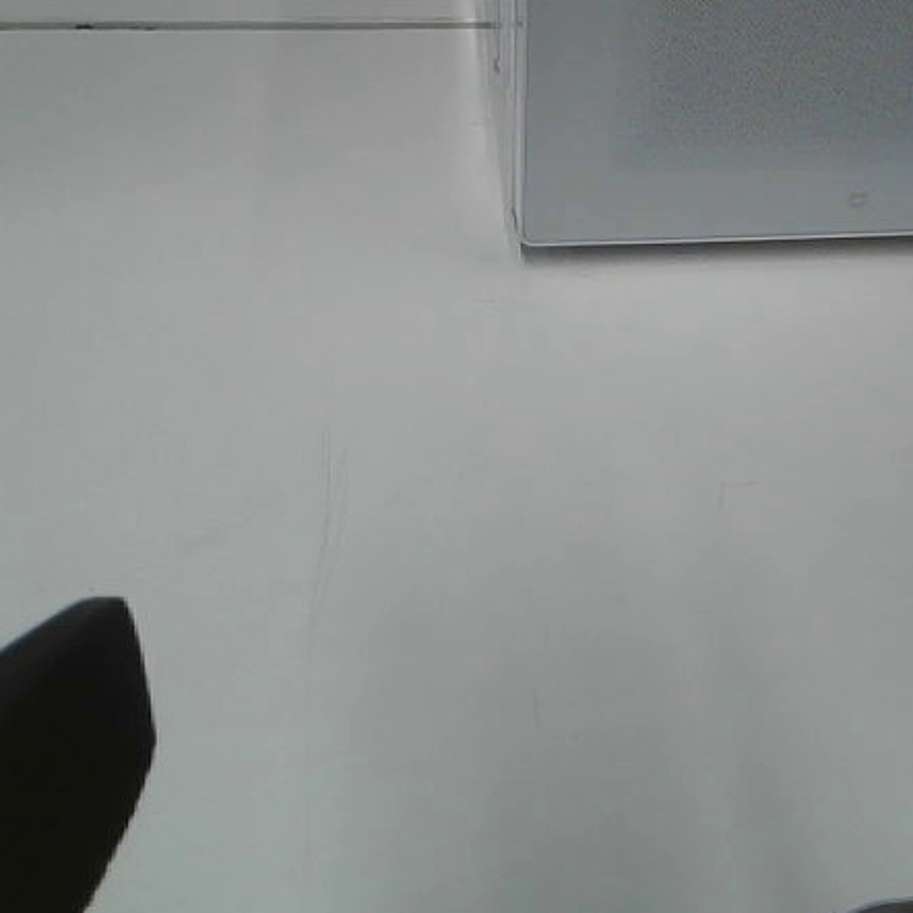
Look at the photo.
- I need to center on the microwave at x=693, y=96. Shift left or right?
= right
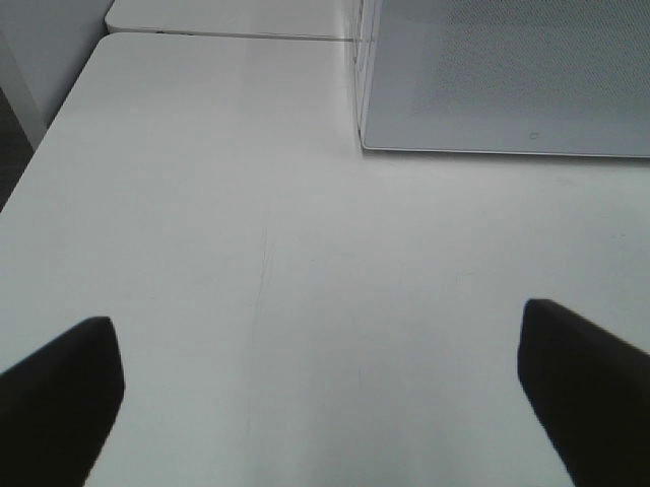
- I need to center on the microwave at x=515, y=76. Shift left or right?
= right
